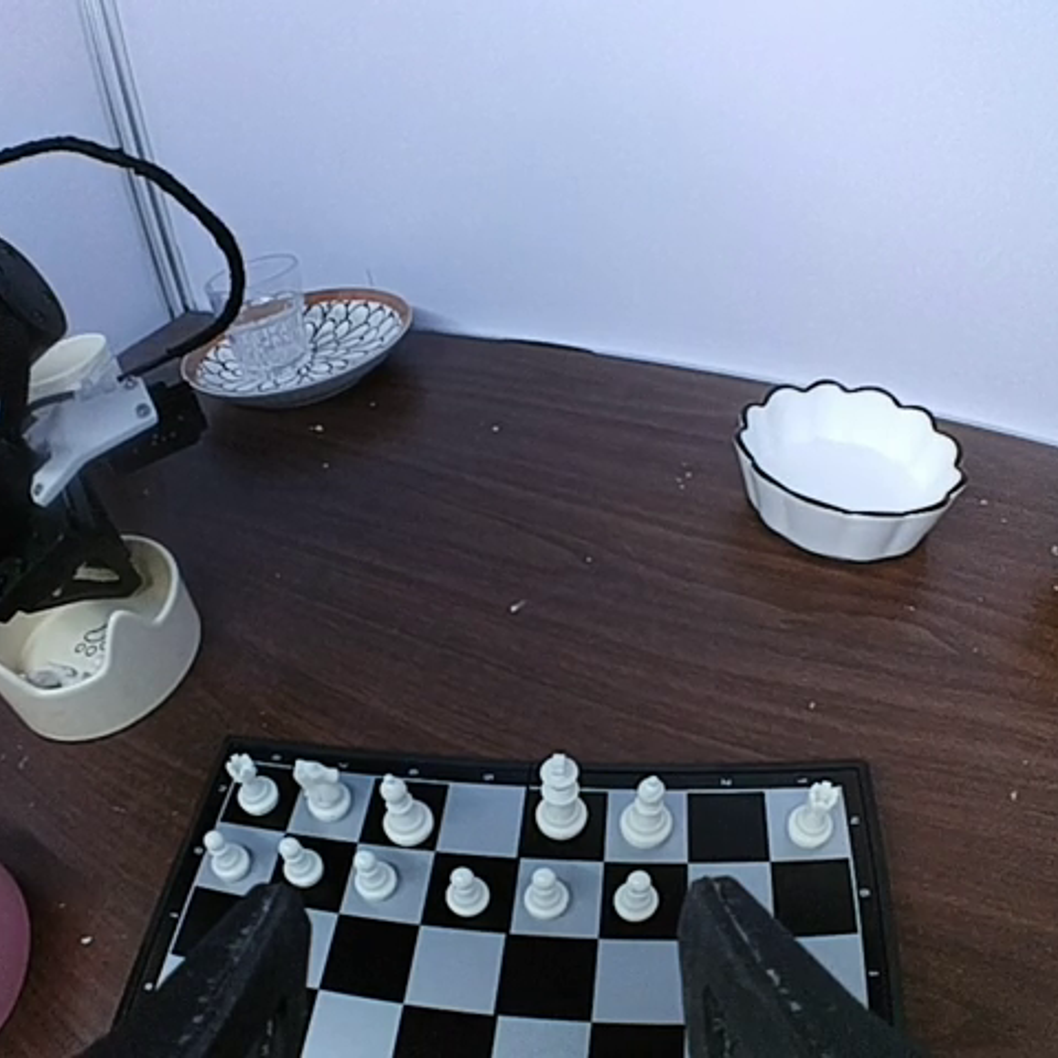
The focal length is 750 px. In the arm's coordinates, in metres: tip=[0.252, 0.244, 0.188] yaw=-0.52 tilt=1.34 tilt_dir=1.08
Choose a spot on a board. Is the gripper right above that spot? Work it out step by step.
Board: pixel (411, 979)
Going straight down, the gripper lands: below the picture
Error right in the picture ≈ -0.051 m
Error up in the picture ≈ 0.045 m
Picture right, in the arm's axes = (cos(yaw), sin(yaw)) = (cos(-0.52), sin(-0.52)) = (0.868, -0.497)
Picture up, in the arm's axes = (-sin(yaw), cos(yaw)) = (0.497, 0.868)
Move = error right * picture right + error up * picture up = -0.051 * (0.868, -0.497) + 0.045 * (0.497, 0.868) = (-0.022, 0.064) m
Goal = tip + move = (0.252, 0.244) + (-0.022, 0.064) = (0.230, 0.308) m
Distance to move = sqrt((-0.022)^2 + 0.064^2) = 0.068 m
Lined up (within 0.02 m)? 0.068 >= 0.02, so no
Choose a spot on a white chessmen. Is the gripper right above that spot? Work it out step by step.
White chessmen: pixel (644, 825)
Going straight down, the gripper lands: below the picture
Error right in the picture ≈ 0.036 m
Error up in the picture ≈ 0.097 m
Picture right, in the arm's axes = (cos(yaw), sin(yaw)) = (cos(-0.52), sin(-0.52)) = (0.868, -0.497)
Picture up, in the arm's axes = (-sin(yaw), cos(yaw)) = (0.497, 0.868)
Move = error right * picture right + error up * picture up = 0.036 * (0.868, -0.497) + 0.097 * (0.497, 0.868) = (0.079, 0.066) m
Goal = tip + move = (0.252, 0.244) + (0.079, 0.066) = (0.331, 0.310) m
Distance to move = sqrt(0.079^2 + 0.066^2) = 0.103 m
Lined up (within 0.02 m)? 0.103 >= 0.02, so no
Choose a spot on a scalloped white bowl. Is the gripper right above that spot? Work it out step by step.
Scalloped white bowl: pixel (851, 472)
Going straight down, the gripper lands: below the picture
Error right in the picture ≈ 0.208 m
Error up in the picture ≈ 0.324 m
Picture right, in the arm's axes = (cos(yaw), sin(yaw)) = (cos(-0.52), sin(-0.52)) = (0.868, -0.497)
Picture up, in the arm's axes = (-sin(yaw), cos(yaw)) = (0.497, 0.868)
Move = error right * picture right + error up * picture up = 0.208 * (0.868, -0.497) + 0.324 * (0.497, 0.868) = (0.342, 0.178) m
Goal = tip + move = (0.252, 0.244) + (0.342, 0.178) = (0.594, 0.422) m
Distance to move = sqrt(0.342^2 + 0.178^2) = 0.386 m
Lined up (within 0.02 m)? 0.386 >= 0.02, so no
